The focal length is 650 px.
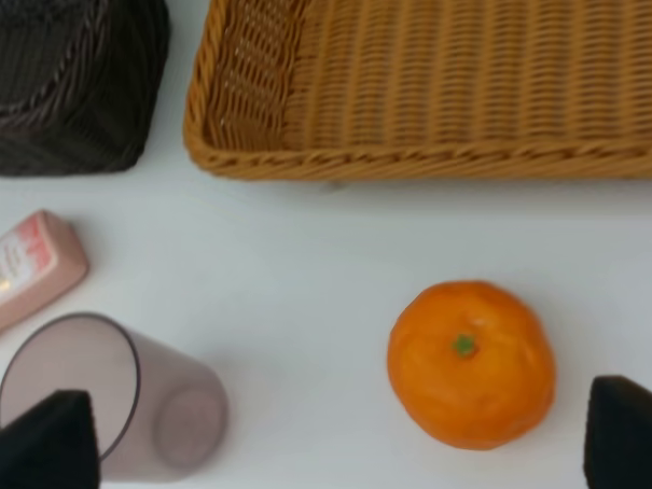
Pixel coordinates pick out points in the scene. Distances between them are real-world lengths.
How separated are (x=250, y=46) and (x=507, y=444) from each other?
25.1 centimetres

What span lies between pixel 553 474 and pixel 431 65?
0.234 m

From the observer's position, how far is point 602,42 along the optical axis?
0.361 meters

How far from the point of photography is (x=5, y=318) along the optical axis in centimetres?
38.9

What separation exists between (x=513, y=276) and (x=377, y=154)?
97 millimetres

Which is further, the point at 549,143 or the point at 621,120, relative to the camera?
the point at 621,120

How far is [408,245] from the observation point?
356 mm

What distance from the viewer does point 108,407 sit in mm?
276

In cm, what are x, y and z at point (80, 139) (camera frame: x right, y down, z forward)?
(-14.1, -6.0, 37.3)

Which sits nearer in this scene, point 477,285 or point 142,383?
point 142,383

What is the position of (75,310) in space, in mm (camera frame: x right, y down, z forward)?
(-154, 41, 400)

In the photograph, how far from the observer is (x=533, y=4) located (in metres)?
0.385

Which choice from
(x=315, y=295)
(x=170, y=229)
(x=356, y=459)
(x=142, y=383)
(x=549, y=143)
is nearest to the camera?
(x=142, y=383)

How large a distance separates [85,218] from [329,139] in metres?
0.170

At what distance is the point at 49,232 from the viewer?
378mm

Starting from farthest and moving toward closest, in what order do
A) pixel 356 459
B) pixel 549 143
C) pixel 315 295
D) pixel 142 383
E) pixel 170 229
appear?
pixel 170 229, pixel 315 295, pixel 356 459, pixel 549 143, pixel 142 383

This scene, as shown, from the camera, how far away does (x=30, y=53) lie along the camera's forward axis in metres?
0.489

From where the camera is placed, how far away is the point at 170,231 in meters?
0.404

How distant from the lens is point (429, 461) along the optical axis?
1.015 ft

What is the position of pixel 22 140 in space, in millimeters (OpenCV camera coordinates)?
(-169, -58, 362)

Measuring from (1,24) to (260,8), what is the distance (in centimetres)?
25.1

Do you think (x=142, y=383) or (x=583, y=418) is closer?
(x=142, y=383)
